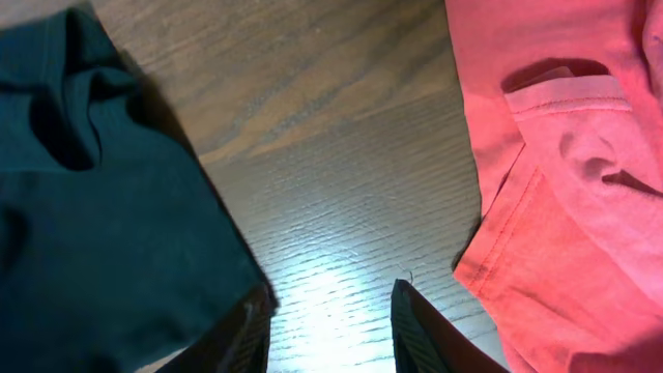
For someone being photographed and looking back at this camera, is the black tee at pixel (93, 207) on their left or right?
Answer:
Right
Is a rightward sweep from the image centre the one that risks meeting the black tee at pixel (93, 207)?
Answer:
No
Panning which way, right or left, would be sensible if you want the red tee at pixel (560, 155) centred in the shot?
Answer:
Right
